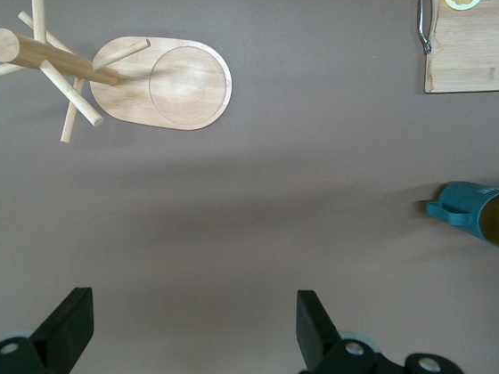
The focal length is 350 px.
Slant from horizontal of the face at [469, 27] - 2 deg
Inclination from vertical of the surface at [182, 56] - 88 deg
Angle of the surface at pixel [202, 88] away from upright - 89 deg
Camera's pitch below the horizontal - 75 deg
